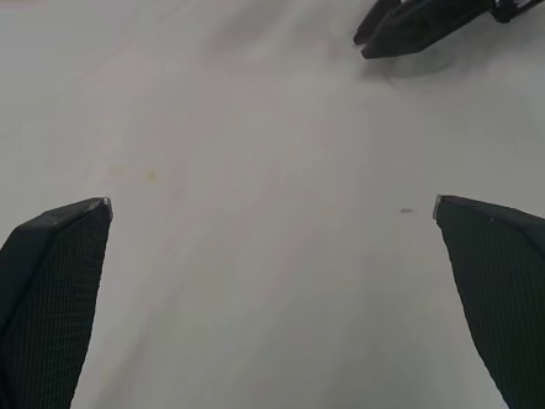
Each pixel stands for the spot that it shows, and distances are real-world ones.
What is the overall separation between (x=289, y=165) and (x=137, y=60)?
149 mm

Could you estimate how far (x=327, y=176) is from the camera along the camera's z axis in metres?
0.233

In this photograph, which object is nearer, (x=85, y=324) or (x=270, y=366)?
(x=85, y=324)

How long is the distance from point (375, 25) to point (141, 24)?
0.178 metres

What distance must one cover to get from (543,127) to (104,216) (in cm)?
23.2

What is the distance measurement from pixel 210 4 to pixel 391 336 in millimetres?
299

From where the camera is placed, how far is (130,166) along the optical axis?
24.3cm

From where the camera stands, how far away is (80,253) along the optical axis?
0.084 metres

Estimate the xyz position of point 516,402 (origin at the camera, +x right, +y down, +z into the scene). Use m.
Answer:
(0.038, 0.031, 0.081)

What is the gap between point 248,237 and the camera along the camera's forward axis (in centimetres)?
20.9

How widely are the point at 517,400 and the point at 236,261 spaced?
13.2 cm

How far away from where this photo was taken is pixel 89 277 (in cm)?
8.9

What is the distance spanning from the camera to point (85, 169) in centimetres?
24.3

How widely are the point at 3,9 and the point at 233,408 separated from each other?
39.8 centimetres

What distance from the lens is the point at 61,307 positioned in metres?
0.074

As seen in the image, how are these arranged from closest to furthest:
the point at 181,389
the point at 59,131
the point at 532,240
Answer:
the point at 532,240, the point at 181,389, the point at 59,131

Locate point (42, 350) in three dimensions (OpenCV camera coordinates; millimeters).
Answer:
(-33, 21, 68)

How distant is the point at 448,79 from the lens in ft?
0.930

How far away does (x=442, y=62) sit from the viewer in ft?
0.968

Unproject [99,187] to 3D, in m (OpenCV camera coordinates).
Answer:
(-0.086, -0.008, 0.234)

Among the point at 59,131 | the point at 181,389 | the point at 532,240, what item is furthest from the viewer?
the point at 59,131

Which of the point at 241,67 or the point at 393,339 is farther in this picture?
the point at 241,67
